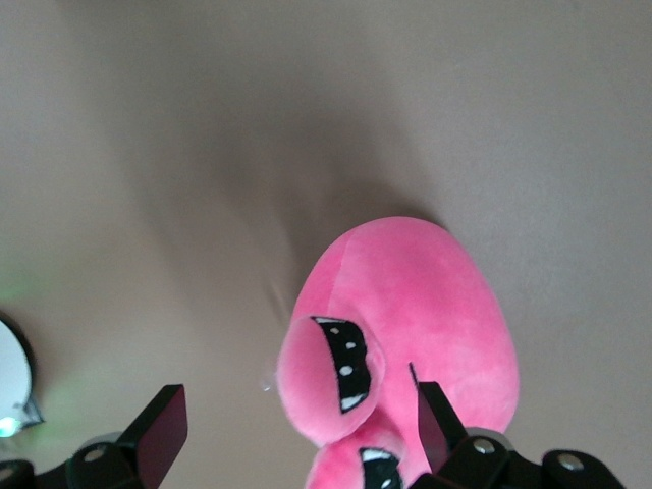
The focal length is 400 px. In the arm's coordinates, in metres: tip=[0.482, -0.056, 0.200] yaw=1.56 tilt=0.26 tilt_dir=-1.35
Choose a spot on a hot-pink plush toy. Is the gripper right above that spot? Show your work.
Hot-pink plush toy: pixel (394, 297)
Where the gripper would land: (319, 360)
Offset right in the picture: about 0.032 m
Offset up in the picture: about 0.017 m
Picture right, in the arm's axes = (cos(yaw), sin(yaw)) = (cos(1.56), sin(1.56)) = (0.011, 1.000)
Picture up, in the arm's axes = (-sin(yaw), cos(yaw)) = (-1.000, 0.011)
Move = offset right * picture right + offset up * picture up = 0.032 * (0.011, 1.000) + 0.017 * (-1.000, 0.011) = (-0.017, 0.032) m
New position = tip + move = (0.482, -0.056) + (-0.017, 0.032) = (0.465, -0.024) m
Length of the move = sqrt((-0.017)^2 + 0.032^2) = 0.036 m
Lined up (within 0.02 m)? 0.036 >= 0.02, so no
